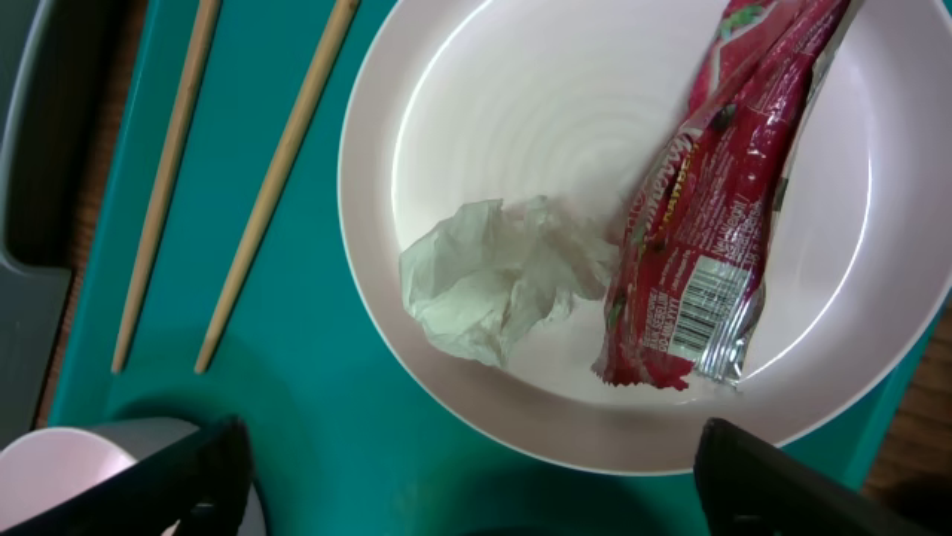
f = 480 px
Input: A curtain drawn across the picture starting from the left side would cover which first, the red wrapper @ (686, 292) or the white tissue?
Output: the white tissue
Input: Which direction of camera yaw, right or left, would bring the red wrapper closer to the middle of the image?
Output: right
